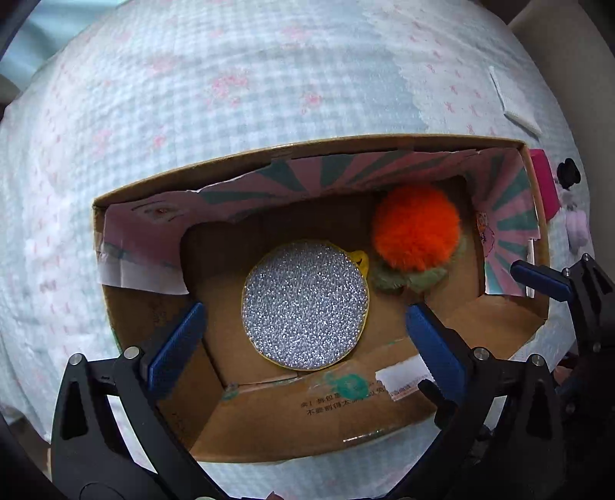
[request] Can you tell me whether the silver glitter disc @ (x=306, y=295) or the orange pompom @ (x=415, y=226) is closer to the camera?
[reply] The orange pompom is closest.
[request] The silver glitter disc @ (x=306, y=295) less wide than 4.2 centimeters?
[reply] Nope.
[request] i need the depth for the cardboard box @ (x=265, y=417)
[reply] The depth is 0.133 meters.
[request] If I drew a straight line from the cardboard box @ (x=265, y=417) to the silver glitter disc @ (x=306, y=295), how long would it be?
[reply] That's roughly 0.102 meters.
